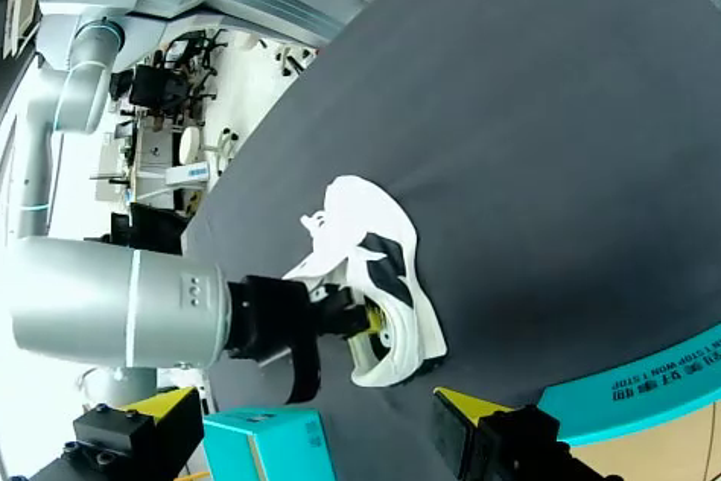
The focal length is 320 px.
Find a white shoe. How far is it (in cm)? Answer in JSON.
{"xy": [373, 282], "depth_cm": 35.6}
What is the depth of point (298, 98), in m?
0.594
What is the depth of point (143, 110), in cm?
300.5
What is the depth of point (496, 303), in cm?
32.2
